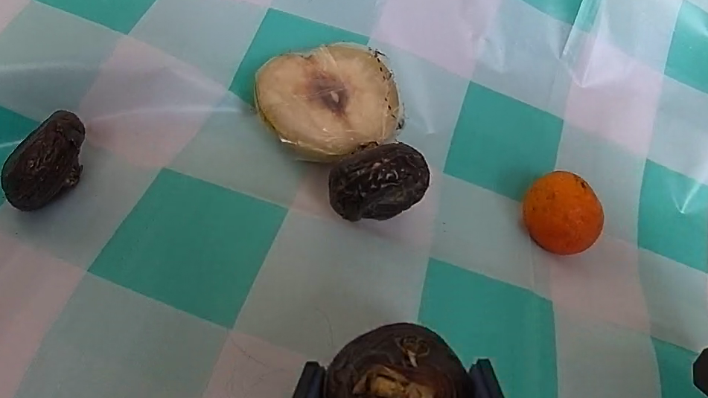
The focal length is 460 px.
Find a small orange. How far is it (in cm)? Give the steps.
Pixel: (563, 213)
Endpoints: (532, 183), (592, 243)
Size in pixels = √((592 - 532)² + (243 - 183)²) = 85 px
True size ≈ 3.8 cm
Distance from the camera = focal length × true size / size in pixels = 460 × 3.8 / 85 = 20.6 cm
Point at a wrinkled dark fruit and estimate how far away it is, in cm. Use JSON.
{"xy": [43, 161], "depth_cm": 12.1}
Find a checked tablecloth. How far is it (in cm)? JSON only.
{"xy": [164, 250], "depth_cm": 14.7}
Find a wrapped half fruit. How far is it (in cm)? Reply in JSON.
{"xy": [328, 101], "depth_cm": 18.5}
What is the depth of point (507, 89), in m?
0.231
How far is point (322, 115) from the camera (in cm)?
18.3
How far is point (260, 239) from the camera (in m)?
0.163
